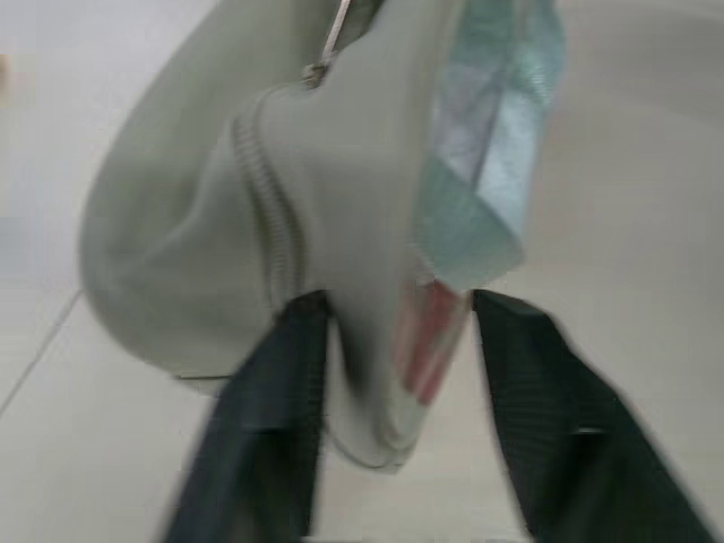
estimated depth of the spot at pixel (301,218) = 10 centimetres
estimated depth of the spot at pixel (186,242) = 10 centimetres
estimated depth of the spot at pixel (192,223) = 10 centimetres
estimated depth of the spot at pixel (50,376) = 23 centimetres
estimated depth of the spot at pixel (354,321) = 10 centimetres
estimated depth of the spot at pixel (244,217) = 10 centimetres
